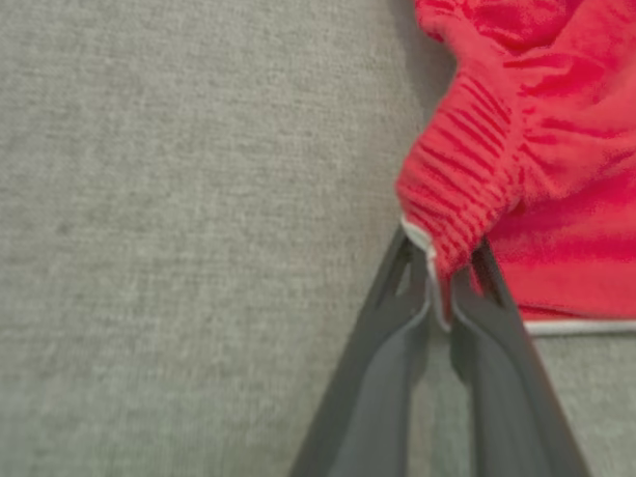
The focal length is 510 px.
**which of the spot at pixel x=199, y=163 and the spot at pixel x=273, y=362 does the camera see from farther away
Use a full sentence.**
Seen from the camera, of the spot at pixel x=199, y=163 and the spot at pixel x=273, y=362 the further one is the spot at pixel x=199, y=163.

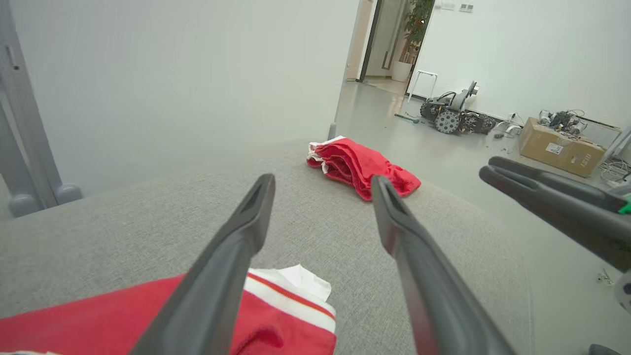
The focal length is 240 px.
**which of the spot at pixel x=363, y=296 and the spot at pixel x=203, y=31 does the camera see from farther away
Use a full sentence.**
Seen from the camera, of the spot at pixel x=363, y=296 and the spot at pixel x=203, y=31 the further one is the spot at pixel x=203, y=31.

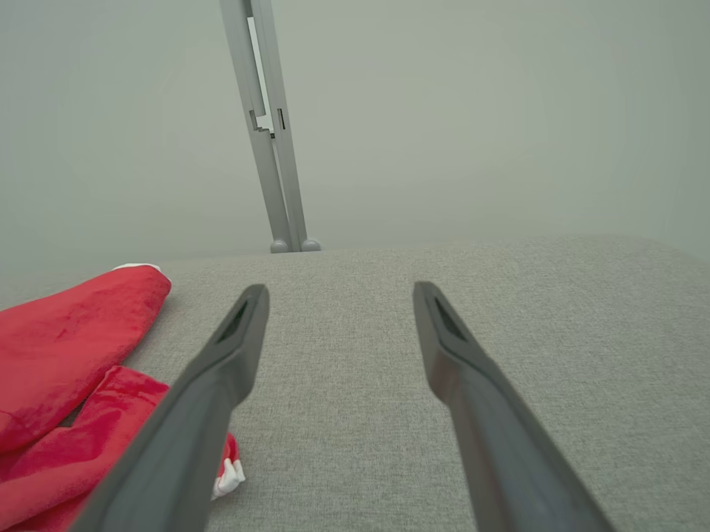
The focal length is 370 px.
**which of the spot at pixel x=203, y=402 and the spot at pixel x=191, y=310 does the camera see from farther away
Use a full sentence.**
Seen from the camera, of the spot at pixel x=203, y=402 and the spot at pixel x=191, y=310 the further one is the spot at pixel x=191, y=310.

